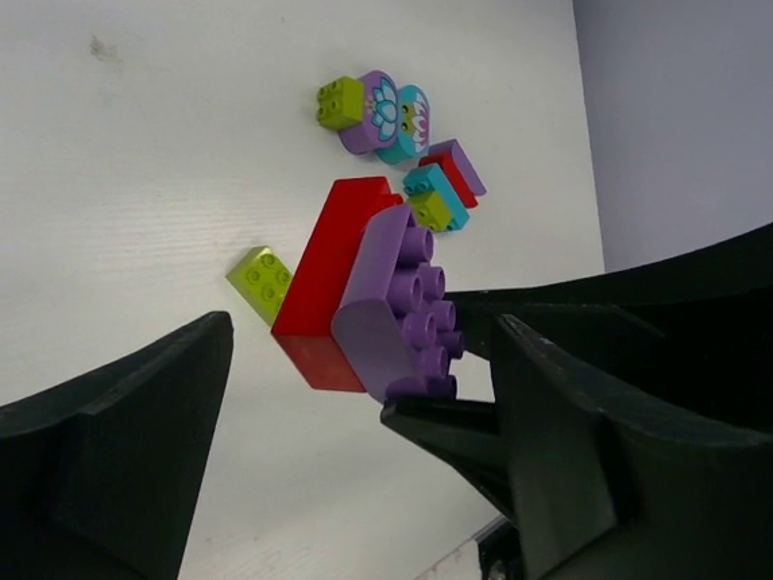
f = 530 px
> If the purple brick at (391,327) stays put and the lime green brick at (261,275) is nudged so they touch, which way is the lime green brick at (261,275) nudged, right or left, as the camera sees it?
Right.
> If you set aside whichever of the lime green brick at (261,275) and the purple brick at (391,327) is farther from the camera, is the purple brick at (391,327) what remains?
Yes.
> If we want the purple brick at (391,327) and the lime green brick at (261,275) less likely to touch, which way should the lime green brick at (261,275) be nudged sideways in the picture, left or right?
Left.
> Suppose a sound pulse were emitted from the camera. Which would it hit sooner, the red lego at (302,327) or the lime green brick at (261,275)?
The red lego.
